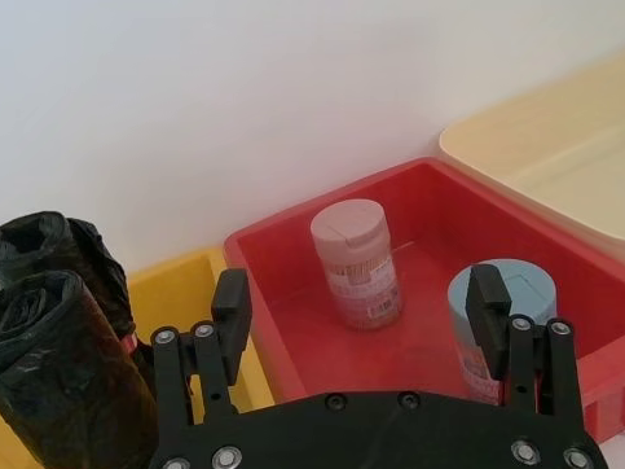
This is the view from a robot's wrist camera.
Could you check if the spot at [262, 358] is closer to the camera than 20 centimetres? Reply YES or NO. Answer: NO.
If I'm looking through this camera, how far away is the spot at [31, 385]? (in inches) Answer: Looks like 7 inches.
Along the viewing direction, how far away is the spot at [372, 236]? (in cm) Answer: Roughly 33 centimetres.
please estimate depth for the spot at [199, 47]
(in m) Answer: That's 0.35 metres.
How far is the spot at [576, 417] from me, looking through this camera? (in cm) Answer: Maybe 12 centimetres.
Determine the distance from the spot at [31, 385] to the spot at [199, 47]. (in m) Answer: My estimate is 0.25 metres.
